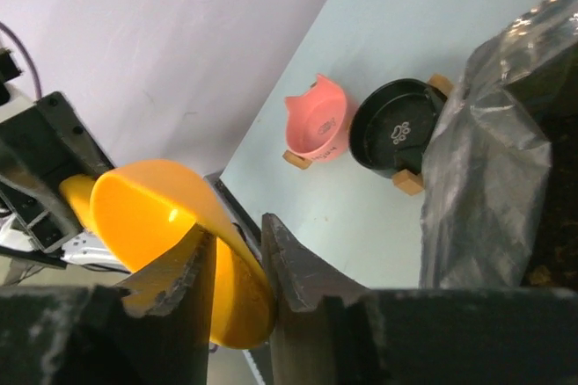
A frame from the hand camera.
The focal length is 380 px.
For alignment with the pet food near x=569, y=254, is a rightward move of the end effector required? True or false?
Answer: True.
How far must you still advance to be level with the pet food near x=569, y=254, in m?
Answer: 0.024
